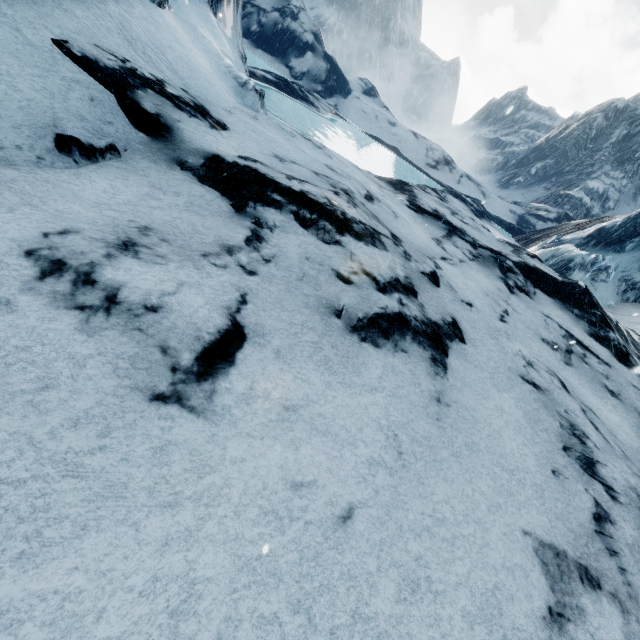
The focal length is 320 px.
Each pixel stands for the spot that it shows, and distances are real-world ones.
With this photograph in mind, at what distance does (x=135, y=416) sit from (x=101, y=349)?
50 cm

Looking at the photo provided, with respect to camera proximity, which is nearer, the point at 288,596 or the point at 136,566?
the point at 136,566

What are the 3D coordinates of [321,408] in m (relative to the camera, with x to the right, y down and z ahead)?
(0.01, 0.73, 2.65)

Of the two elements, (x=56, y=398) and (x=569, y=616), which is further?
(x=569, y=616)

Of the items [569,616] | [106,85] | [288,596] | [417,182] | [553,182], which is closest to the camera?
[288,596]

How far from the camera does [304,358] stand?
9.63 feet

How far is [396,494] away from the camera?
8.08 feet

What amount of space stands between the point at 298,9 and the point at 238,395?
48.0m

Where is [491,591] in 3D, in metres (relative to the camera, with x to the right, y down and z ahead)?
(1.22, 1.93, 2.27)

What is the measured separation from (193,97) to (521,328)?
340 inches

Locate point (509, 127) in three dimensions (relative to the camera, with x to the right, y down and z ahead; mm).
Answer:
(45932, -46659, 77562)

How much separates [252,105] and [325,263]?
24.8 ft

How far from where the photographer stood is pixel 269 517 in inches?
73.7

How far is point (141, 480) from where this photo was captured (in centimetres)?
167

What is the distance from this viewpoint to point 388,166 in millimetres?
24125

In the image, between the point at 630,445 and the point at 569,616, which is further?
the point at 630,445

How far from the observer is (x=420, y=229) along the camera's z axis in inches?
379

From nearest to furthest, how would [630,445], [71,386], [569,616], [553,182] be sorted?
[71,386] < [569,616] < [630,445] < [553,182]

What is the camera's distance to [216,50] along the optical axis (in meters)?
9.53

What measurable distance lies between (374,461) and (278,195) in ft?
12.3

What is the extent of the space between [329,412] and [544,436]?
138 inches

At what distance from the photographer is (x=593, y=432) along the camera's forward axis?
16.1 feet

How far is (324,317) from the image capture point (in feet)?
11.4
